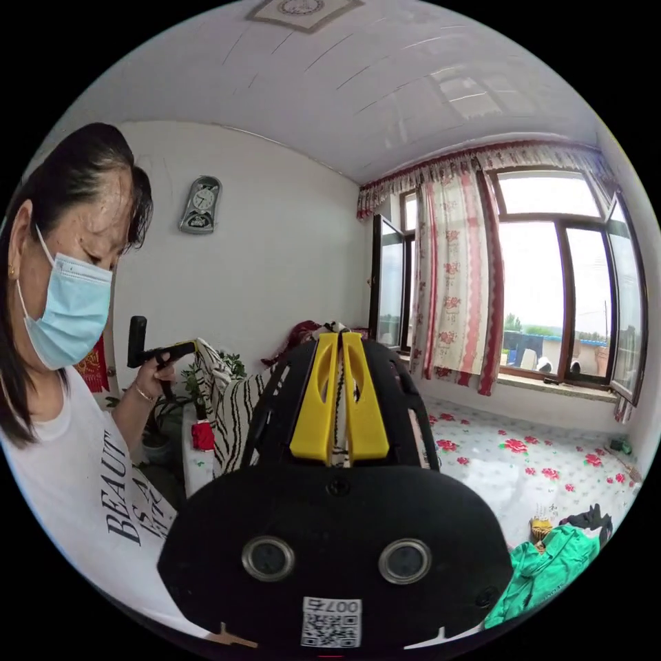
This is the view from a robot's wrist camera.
What is the depth value of point (486,278) in meters?
Answer: It's roughly 1.51 meters from the lens.
Point (174,317) to point (486,278), how far in meters?
Answer: Around 2.96 meters.
Hey, which is nearer the camera, point (184,204) or point (389,168)?
Answer: Should be point (184,204).
Measure the straight-line distance from point (184,204) to point (225,231). Give it in meters.
Answer: Estimated: 0.52 meters.
